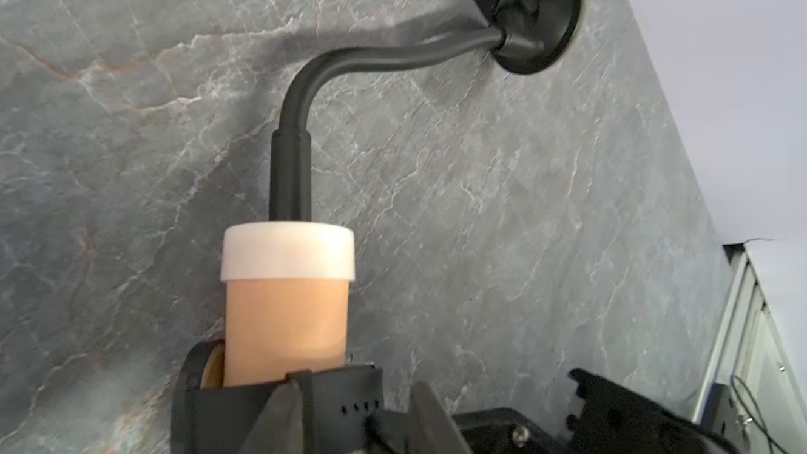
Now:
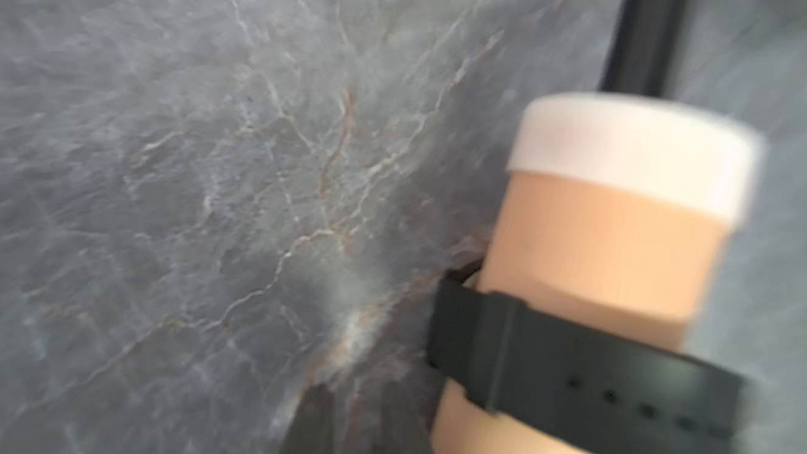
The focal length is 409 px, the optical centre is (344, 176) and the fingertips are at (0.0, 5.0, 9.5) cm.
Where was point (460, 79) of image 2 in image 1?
[194, 194]
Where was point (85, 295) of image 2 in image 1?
out of view
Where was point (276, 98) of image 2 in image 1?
[10, 251]
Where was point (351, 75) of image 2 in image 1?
[88, 213]
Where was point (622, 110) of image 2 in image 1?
[278, 232]
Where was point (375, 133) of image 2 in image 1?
[119, 257]
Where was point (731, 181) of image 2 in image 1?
[346, 256]
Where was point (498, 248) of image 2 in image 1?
[230, 334]
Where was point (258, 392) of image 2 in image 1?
out of view
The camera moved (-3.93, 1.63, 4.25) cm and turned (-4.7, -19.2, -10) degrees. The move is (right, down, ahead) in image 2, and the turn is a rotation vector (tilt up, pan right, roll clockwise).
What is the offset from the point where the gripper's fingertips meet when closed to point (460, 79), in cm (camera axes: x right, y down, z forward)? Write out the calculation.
Match in image 1: (194, 194)
Lens distortion: small
With the camera's turn undone = (194, 194) rotated by (4.7, 19.2, 10) degrees = (339, 147)
Parallax in x = 339 - 460 = -121 px
Pixels from centre = 339 - 344 = -5 px
Depth = (focal length × move right - pixels from centre × move ahead) / parallax = (409 × (-3.93) - (-5) × 4.25) / (-121) = (-1607.37 - (-21.25)) / (-121) = -1586.12 / (-121) = 13.1 cm
Right of the camera ≈ 3.7 cm
Down from the camera ≈ -2.9 cm
Offset = (right, down, depth) - fingertips = (3.7, -2.9, 13.1) - (0.0, 5.0, 9.5) = (3.7, -7.9, 3.6) cm
If I closed now, would that point be between the fingertips? no
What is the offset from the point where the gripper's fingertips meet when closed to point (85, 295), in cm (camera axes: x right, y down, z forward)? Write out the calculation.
Match in image 1: out of view, so can't triangulate
Depth by eye ≈ 10.0 cm
Right of the camera ≈ -6.3 cm
Down from the camera ≈ 2.7 cm
Offset = (right, down, depth) - fingertips = (-6.3, 2.7, 10.0) - (0.0, 5.0, 9.5) = (-6.3, -2.3, 0.5) cm
If I closed now, would that point be between the fingertips? no
